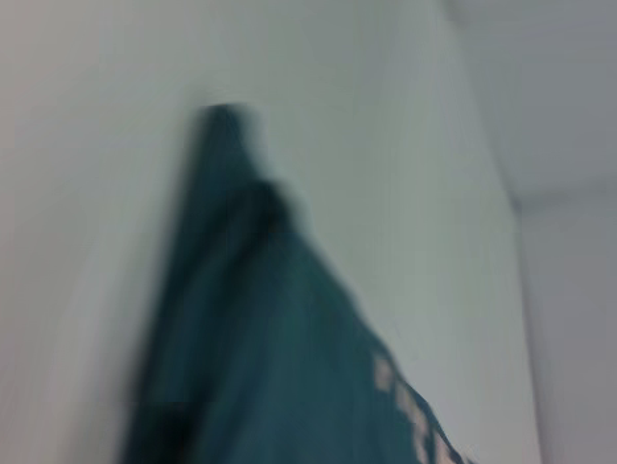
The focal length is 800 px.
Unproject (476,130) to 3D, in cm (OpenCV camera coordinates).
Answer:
(22.2, -13.6, 108.6)

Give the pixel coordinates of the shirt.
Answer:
(282,384)

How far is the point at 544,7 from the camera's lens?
101.0 cm

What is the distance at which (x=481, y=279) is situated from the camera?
924 millimetres

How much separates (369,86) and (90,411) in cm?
43.3

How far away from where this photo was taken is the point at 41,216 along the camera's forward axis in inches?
9.46

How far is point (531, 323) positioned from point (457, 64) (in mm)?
384

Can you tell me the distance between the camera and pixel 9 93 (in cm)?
23.6

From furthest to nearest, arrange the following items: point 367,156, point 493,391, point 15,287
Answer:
point 493,391, point 367,156, point 15,287

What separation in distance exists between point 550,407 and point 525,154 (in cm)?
35.9

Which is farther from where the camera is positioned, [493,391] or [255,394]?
[493,391]

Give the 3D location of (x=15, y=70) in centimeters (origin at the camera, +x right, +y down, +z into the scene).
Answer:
(-8.9, -4.9, 24.0)

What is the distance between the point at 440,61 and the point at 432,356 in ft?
1.320

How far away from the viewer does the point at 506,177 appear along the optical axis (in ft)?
4.017

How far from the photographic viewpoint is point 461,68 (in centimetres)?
105.9

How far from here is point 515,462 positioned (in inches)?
34.96

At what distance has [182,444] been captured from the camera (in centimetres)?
26.4

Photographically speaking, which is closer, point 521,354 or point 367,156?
point 367,156
